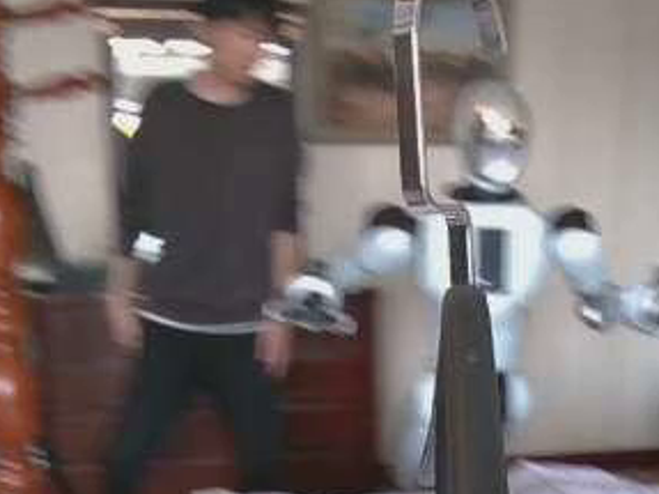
[request] Hey, how wide's the cloth at (212,180)?
[reply] ~0.44 metres
[request] At what distance from the camera does the cloth at (212,180) appear?
[reply] ~2.24 metres
